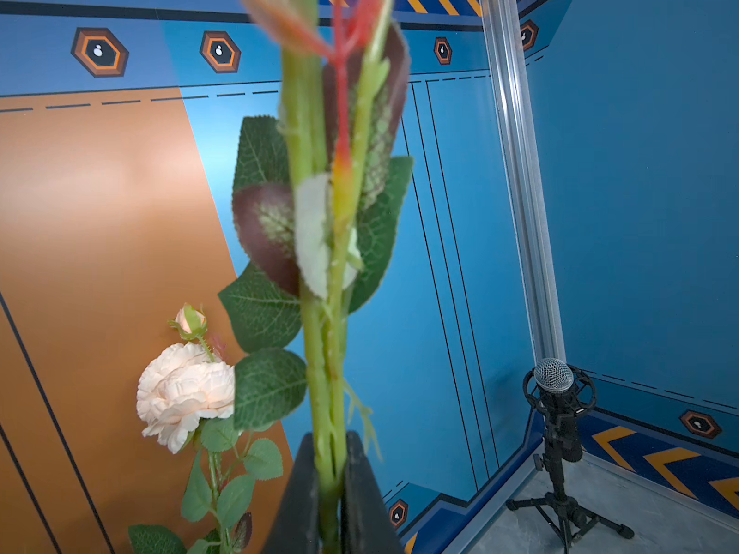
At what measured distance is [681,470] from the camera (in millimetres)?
640

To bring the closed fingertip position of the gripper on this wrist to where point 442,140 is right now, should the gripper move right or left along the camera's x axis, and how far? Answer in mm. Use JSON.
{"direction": "right", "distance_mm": 136}

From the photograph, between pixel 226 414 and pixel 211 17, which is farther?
pixel 211 17

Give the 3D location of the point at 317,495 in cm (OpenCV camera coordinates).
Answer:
(-1.2, 4.4, 6.6)

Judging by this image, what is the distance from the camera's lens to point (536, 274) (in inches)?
27.75

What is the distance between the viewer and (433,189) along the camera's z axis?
1.833ft

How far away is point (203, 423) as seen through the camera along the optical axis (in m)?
0.227

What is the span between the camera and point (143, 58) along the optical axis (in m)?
0.296

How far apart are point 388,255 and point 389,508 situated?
580 millimetres

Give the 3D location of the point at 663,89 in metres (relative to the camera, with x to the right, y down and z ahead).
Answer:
(0.421, -0.255, 0.500)

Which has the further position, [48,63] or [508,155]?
[508,155]

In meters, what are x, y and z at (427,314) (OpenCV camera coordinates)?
(0.097, 0.061, 0.563)

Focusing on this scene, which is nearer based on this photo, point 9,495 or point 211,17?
point 9,495

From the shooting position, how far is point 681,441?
625 millimetres

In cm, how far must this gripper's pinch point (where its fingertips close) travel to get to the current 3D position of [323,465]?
2.0

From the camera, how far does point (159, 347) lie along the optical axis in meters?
0.316

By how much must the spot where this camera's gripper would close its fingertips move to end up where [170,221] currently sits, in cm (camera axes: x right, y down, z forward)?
(-20.8, -10.6, 22.1)

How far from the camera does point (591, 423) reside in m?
0.746

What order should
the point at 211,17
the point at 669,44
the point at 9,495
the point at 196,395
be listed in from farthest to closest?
the point at 669,44 > the point at 211,17 > the point at 9,495 > the point at 196,395

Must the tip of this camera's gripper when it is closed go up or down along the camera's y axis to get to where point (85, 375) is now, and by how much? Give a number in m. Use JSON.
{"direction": "down", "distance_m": 0.043}

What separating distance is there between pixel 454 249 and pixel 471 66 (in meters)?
0.323

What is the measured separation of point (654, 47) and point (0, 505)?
0.928 meters

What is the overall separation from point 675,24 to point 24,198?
0.804 meters

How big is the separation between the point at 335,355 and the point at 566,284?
2.435 ft

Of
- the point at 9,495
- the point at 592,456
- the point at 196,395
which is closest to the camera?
the point at 196,395

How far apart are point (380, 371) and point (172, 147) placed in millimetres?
407

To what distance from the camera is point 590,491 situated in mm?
633
